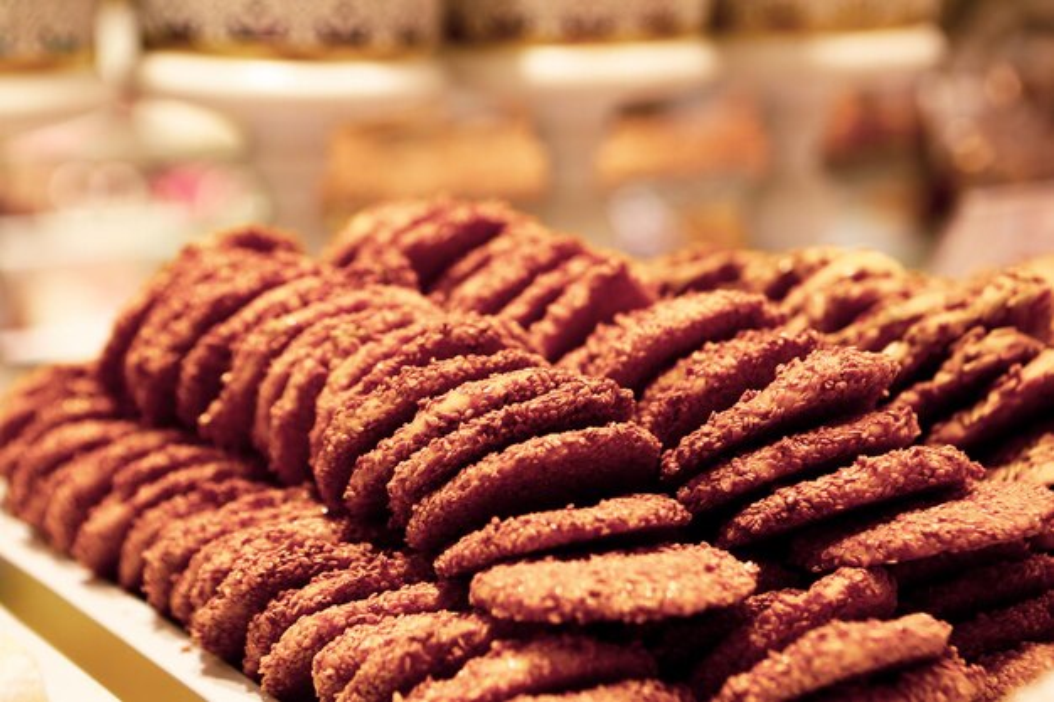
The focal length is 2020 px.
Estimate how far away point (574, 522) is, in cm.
51.3
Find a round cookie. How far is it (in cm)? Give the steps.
Pixel: (615, 585)
Edge pixels: (470, 595), (753, 578)
Span in the image = √((753 - 470)² + (595 - 578)²) = 284 px
True span ≈ 7.0 cm
Depth = focal length × true span / span in the image = 2020 × 7.0 / 284 = 49.8 cm
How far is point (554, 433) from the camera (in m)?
0.537
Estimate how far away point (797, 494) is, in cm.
52.8
